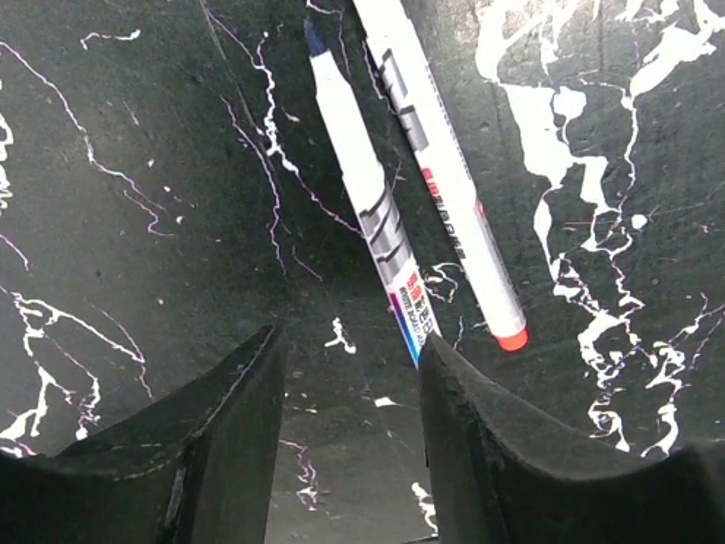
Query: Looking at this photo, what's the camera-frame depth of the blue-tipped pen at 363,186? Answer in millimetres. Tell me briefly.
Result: 138 millimeters or so.
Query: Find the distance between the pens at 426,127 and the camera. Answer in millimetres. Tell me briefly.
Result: The camera is 127 millimeters from the pens at 426,127.
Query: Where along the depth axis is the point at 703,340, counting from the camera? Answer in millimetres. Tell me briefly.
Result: It's 187 millimeters away.
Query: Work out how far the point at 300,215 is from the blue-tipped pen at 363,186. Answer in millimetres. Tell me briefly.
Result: My estimate is 21 millimeters.
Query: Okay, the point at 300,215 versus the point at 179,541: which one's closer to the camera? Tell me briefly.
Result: The point at 179,541 is nearer the lens.
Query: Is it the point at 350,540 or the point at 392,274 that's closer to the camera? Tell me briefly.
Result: the point at 392,274
